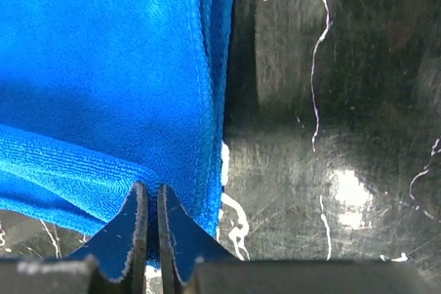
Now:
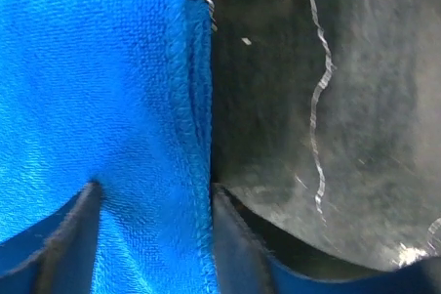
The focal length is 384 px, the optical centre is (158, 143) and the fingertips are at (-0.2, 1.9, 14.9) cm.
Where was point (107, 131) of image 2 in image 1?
[145, 51]
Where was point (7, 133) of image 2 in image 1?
[82, 47]
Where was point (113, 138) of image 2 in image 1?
[148, 56]
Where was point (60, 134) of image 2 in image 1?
[116, 51]
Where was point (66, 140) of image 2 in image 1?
[120, 55]
